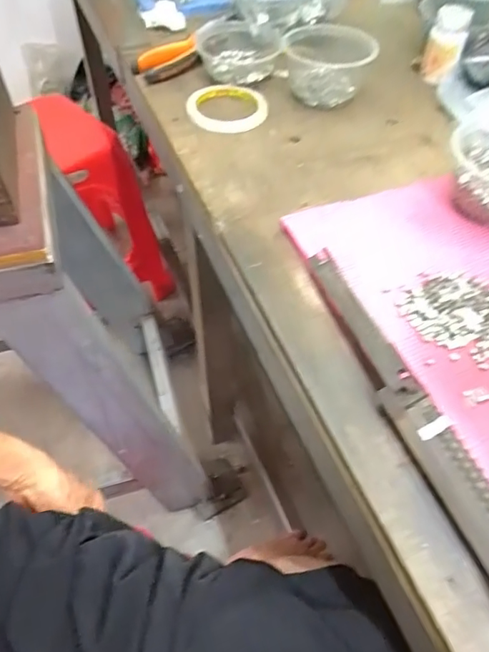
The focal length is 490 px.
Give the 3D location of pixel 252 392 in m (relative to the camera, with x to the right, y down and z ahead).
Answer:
(0.019, 0.151, 1.114)

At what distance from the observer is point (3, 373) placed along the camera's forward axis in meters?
1.221

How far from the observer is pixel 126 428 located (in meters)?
0.781

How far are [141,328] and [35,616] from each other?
799 mm

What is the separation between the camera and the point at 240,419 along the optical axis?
39.00 inches

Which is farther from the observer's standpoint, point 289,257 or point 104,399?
point 104,399

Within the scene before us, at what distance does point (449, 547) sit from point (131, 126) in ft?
5.085

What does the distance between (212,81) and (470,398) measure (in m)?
0.515

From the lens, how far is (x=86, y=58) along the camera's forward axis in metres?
1.483

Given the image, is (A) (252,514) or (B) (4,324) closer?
(B) (4,324)

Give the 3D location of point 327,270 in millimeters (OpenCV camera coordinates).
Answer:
(72, -48, 428)

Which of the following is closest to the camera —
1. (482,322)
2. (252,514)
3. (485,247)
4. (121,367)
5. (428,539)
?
(428,539)

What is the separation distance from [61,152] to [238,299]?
870 millimetres

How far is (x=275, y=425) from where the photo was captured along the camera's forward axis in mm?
1125

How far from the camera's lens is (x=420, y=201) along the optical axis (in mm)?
496

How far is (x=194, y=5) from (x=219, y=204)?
0.469 metres

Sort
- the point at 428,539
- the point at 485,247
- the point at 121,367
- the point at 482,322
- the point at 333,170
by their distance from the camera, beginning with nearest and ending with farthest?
the point at 428,539, the point at 482,322, the point at 485,247, the point at 333,170, the point at 121,367

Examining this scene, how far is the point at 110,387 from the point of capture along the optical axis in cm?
71.7

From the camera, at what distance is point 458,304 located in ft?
1.328

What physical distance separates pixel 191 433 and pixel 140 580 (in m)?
0.831

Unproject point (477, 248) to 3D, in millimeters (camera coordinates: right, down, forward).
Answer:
(220, -73, 466)

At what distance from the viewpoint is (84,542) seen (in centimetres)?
37.3

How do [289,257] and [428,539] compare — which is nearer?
[428,539]
